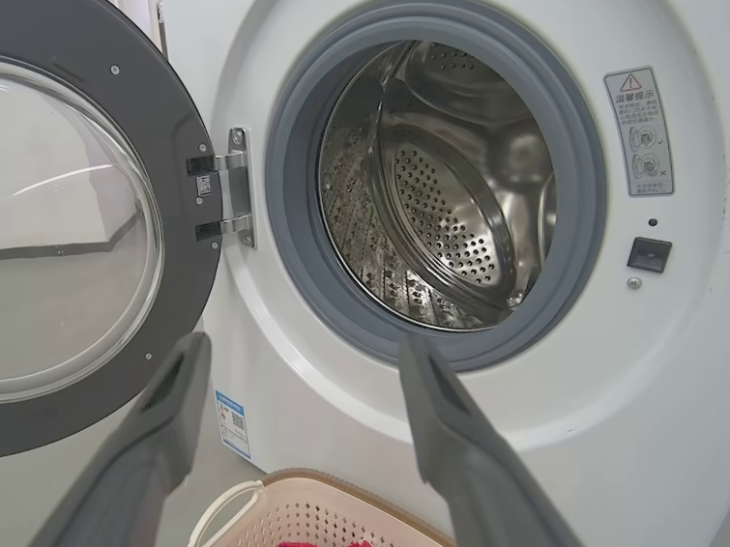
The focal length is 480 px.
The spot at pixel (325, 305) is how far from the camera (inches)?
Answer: It's roughly 21.6 in from the lens.
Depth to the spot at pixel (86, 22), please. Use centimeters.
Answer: Close to 39.0 cm.
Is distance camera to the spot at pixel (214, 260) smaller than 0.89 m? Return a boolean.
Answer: True
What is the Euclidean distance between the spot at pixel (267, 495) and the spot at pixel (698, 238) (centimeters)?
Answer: My estimate is 49.0 cm.
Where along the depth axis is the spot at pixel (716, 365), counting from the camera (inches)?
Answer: Roughly 13.2 in.
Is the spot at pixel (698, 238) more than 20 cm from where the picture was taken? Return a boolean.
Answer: True
